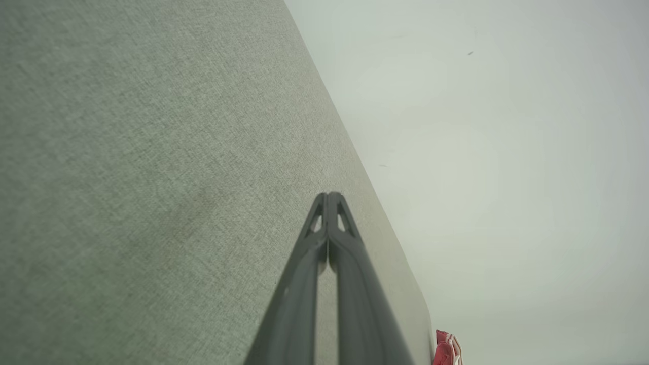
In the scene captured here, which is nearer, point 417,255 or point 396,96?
point 396,96

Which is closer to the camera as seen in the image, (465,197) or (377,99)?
(377,99)

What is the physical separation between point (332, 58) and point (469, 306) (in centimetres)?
91.1

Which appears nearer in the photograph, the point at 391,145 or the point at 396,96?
the point at 396,96

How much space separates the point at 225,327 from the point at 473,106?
0.60 m

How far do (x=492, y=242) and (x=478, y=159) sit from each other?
27.6 cm

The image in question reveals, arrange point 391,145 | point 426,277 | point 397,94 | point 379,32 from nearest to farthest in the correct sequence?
point 379,32 → point 397,94 → point 391,145 → point 426,277

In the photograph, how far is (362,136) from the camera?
24.28 inches

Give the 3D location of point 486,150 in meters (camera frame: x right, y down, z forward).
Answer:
(0.373, -0.099, 0.561)

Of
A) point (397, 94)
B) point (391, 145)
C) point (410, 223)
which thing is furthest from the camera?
point (410, 223)

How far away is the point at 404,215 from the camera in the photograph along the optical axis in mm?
724

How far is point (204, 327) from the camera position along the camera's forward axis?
0.443ft

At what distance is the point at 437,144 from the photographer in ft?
1.96

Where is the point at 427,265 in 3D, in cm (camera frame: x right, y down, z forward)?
(33.6, 24.1, 80.4)

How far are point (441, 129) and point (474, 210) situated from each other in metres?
0.26

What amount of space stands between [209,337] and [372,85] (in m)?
0.55

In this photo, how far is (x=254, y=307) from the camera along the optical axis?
167 millimetres

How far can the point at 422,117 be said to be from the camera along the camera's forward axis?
22.48 inches

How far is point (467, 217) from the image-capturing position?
0.69 meters

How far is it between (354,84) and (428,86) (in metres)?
0.16

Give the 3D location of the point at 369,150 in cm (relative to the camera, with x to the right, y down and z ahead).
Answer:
(11.4, -10.9, 63.5)

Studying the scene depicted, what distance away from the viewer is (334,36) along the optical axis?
50.3 cm

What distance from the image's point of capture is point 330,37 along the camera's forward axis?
0.51 meters
